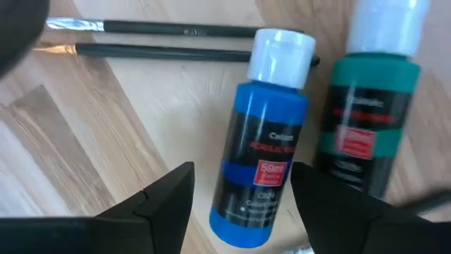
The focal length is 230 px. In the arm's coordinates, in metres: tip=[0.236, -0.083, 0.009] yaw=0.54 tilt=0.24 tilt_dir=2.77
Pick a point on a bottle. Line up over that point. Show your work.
Bottle: pixel (270, 106)
Where the gripper would land: (248, 169)
Offset right in the picture ≈ 0.009 m
Offset up in the picture ≈ 0.031 m
Picture right, in the arm's axes = (cos(yaw), sin(yaw)) = (cos(0.54), sin(0.54)) = (0.858, 0.514)
Picture up, in the arm's axes = (-sin(yaw), cos(yaw)) = (-0.514, 0.858)
Move = offset right × picture right + offset up × picture up = 0.009 × (0.858, 0.514) + 0.031 × (-0.514, 0.858) = (-0.008, 0.031) m
New position = tip + move = (0.236, -0.083) + (-0.008, 0.031) = (0.228, -0.052) m
Length of the move = √((-0.008)² + 0.031²) = 0.032 m
Lined up before moving (within 0.02 m)? 0.032 ≥ 0.02, so no
